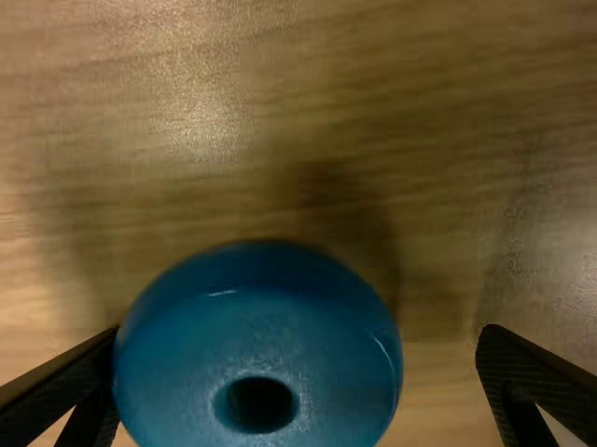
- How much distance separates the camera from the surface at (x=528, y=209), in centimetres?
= 8.3
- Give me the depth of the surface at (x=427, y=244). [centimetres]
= 8.6
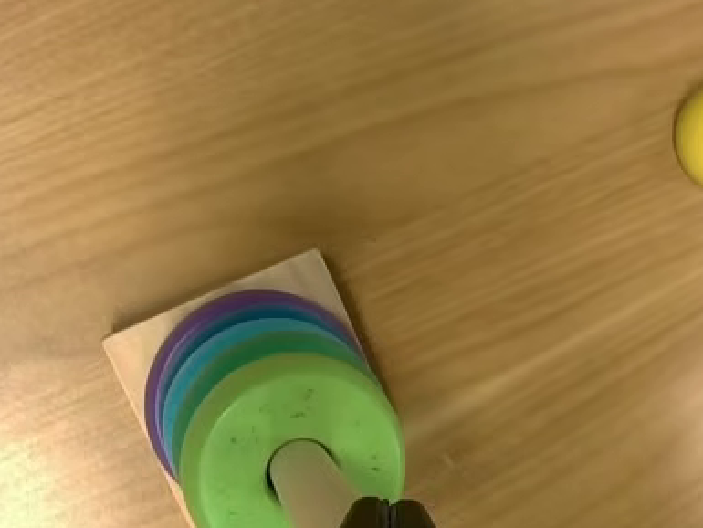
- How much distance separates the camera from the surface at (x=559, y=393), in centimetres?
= 31.1
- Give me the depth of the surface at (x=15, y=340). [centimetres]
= 26.0
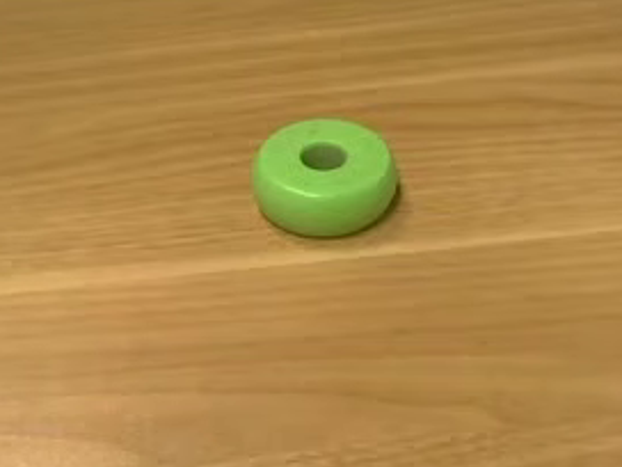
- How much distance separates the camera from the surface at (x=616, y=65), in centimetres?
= 41.3
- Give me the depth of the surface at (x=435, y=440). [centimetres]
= 25.5
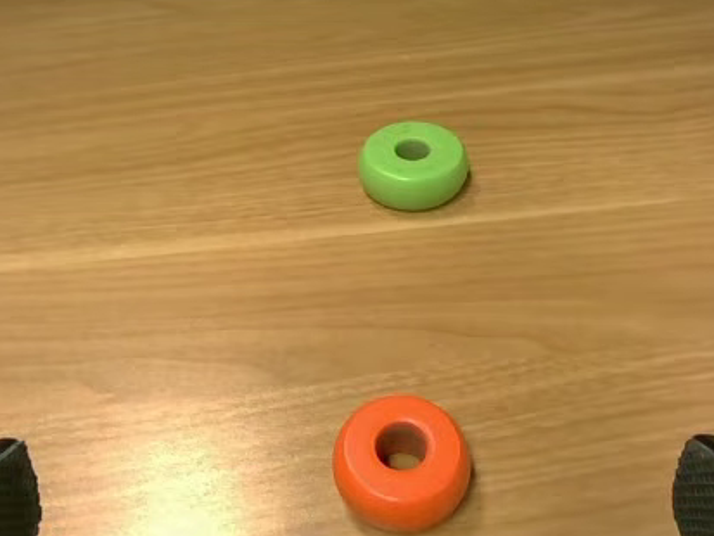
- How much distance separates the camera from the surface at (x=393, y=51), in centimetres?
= 43.1
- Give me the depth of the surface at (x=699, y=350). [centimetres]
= 25.7
